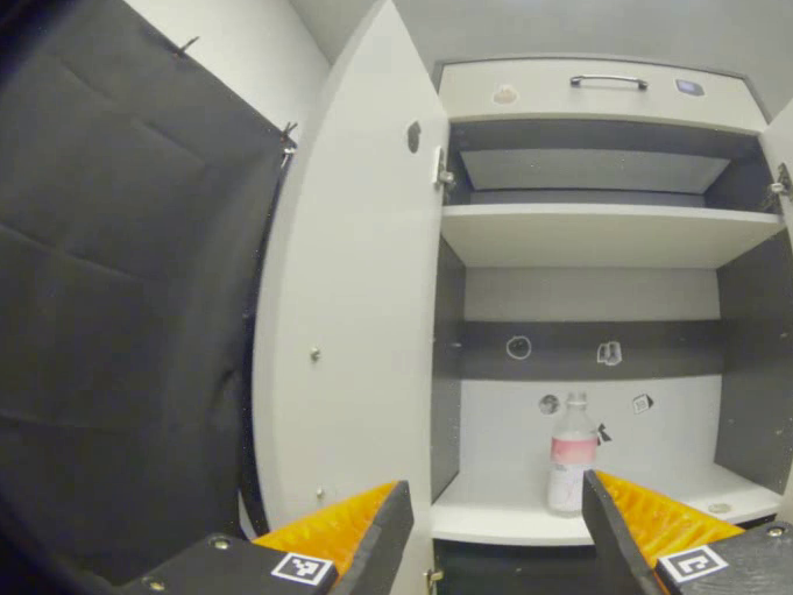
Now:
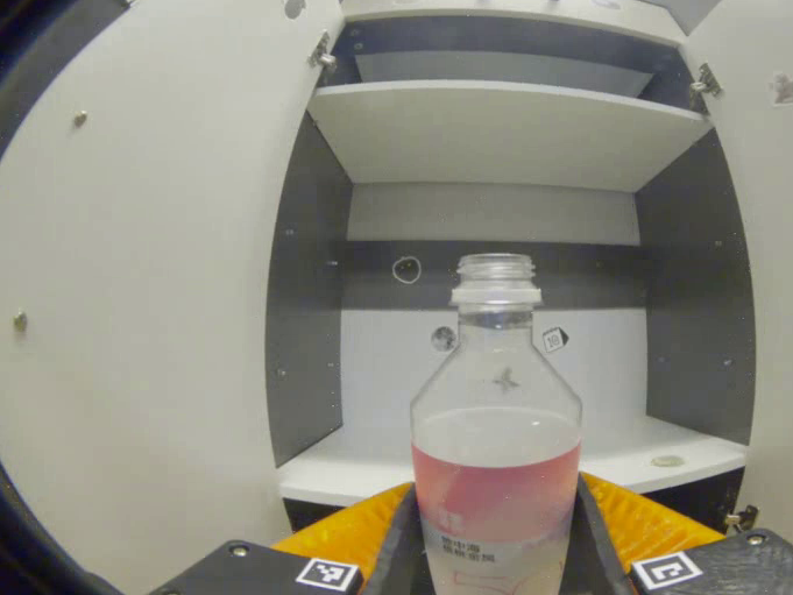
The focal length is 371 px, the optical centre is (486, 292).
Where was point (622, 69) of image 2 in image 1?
[703, 157]
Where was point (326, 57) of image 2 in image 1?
[445, 176]
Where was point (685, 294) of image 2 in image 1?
[750, 369]
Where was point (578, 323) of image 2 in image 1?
[661, 389]
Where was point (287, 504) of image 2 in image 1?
[434, 543]
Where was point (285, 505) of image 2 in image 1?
[433, 544]
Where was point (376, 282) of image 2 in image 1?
[492, 358]
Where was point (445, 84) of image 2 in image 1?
[556, 207]
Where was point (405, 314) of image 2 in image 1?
[517, 384]
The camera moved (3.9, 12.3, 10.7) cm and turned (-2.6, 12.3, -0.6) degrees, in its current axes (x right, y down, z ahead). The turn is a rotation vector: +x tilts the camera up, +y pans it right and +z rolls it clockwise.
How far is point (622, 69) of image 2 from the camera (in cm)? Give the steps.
In image 1: (703, 157)
Lens distortion: too large to triangulate
Depth: about 47.8 cm
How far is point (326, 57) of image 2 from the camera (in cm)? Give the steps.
In image 1: (445, 176)
Lens distortion: too large to triangulate
Depth: about 32.6 cm
